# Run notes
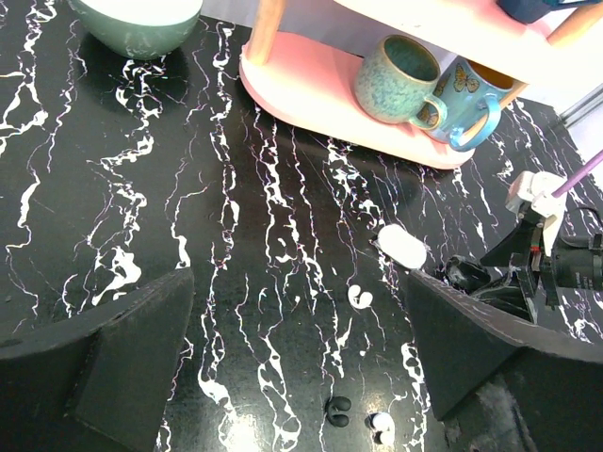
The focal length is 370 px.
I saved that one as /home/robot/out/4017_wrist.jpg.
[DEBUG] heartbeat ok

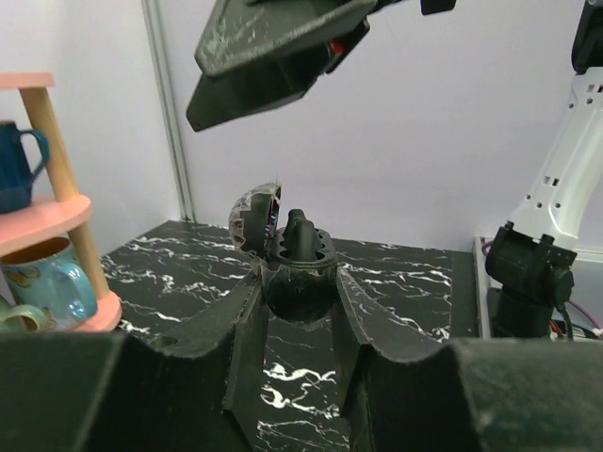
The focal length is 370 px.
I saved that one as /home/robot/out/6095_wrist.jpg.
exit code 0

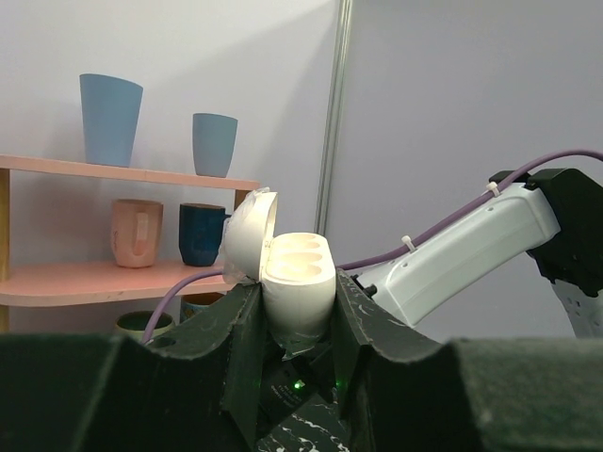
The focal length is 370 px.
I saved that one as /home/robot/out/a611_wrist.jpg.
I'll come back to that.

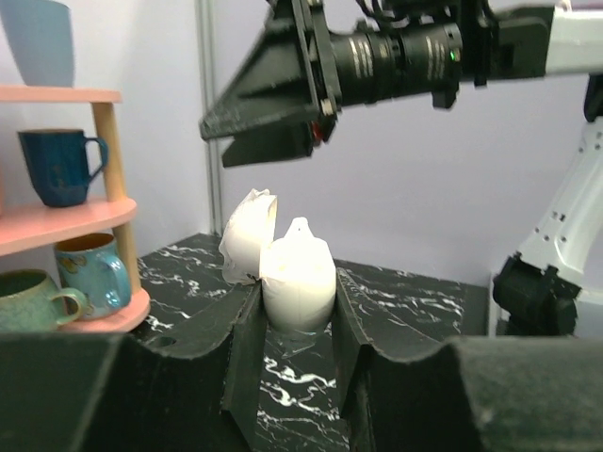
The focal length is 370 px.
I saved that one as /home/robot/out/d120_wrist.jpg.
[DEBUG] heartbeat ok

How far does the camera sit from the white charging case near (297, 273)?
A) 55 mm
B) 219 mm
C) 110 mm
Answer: C)
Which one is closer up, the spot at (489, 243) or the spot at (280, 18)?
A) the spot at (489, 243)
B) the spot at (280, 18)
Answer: B)
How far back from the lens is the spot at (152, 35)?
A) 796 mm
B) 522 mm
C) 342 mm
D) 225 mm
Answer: A)
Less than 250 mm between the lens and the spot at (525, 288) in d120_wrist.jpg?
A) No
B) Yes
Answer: A)
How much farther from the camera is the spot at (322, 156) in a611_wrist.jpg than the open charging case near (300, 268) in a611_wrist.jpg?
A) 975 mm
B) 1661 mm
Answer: A)
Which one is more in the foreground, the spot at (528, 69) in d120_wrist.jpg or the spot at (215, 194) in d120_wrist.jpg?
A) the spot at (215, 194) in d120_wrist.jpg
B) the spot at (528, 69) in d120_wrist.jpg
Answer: B)
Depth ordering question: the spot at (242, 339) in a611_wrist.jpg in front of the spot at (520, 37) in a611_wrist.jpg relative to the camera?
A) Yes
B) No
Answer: A)
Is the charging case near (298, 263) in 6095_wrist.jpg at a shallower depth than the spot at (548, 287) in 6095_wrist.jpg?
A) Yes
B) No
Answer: A)
